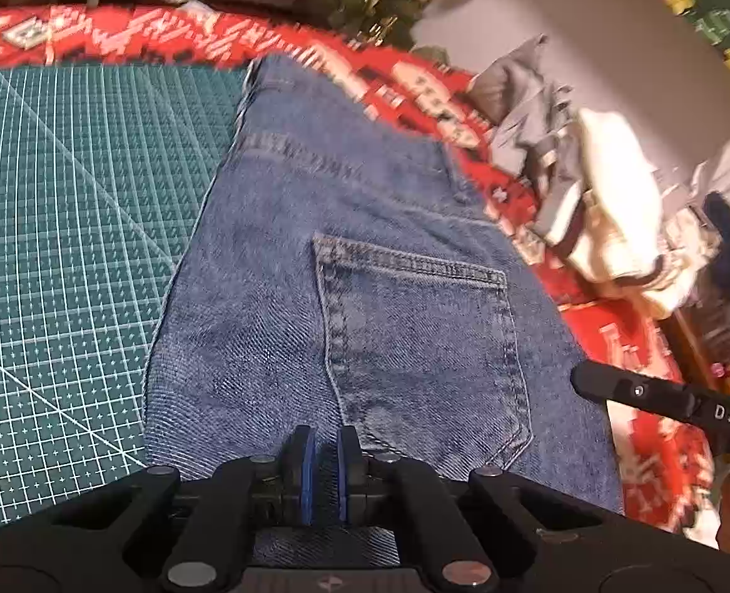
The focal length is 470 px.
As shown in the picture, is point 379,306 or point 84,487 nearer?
point 84,487

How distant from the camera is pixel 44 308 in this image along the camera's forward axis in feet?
0.502

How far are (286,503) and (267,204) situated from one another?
13.8 centimetres

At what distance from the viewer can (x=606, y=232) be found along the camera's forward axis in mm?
359

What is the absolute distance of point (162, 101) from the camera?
0.246 meters

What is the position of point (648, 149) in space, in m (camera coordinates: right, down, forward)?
(0.649, -0.344, 0.883)

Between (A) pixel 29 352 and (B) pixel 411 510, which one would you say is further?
(A) pixel 29 352

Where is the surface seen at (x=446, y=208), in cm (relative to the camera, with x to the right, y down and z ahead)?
(5.1, -5.5, 28.4)

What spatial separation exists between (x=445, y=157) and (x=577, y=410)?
0.188m

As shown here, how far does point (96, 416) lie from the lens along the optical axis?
145mm

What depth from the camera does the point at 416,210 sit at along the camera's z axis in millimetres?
262

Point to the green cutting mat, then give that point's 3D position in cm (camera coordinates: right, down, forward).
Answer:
[39, 269], at (-13.5, -1.4, 15.9)

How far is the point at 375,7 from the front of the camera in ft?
4.089

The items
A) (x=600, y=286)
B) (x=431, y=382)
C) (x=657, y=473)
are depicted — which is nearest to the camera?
(x=431, y=382)

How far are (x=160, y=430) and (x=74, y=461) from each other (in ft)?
0.125

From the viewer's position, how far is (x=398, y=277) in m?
0.230

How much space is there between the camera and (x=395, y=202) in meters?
0.254

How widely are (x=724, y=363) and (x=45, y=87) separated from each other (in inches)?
34.81

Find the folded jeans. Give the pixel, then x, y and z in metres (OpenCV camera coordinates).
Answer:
(364,294), at (0.000, -0.001, 0.215)
